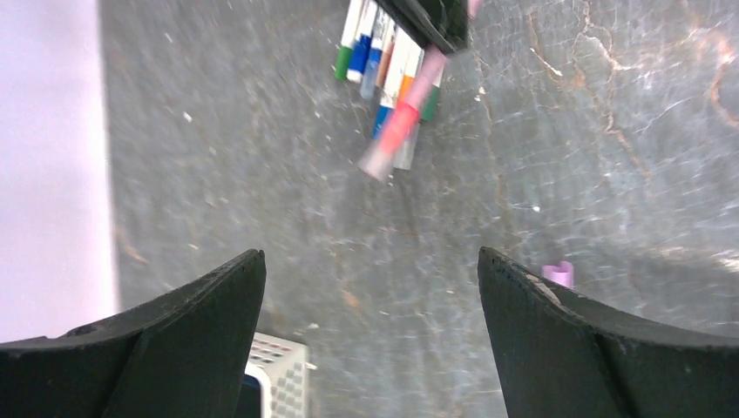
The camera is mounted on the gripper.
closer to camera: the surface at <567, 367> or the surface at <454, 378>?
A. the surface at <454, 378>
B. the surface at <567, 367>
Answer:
B
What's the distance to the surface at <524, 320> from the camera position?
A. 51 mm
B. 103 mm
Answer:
B
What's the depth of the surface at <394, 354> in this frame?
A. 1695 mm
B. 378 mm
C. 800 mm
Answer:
B
